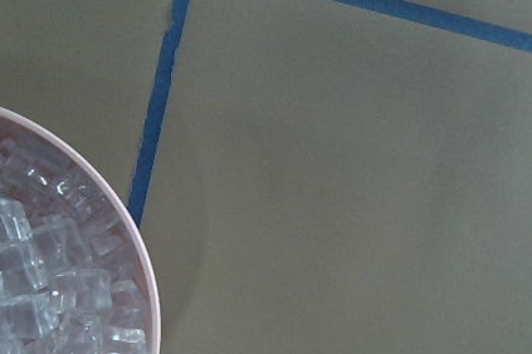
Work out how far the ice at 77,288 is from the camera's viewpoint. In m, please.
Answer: 0.293 m.
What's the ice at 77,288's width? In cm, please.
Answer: 2.0 cm.
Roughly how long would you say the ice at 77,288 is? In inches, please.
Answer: 1.2 in.
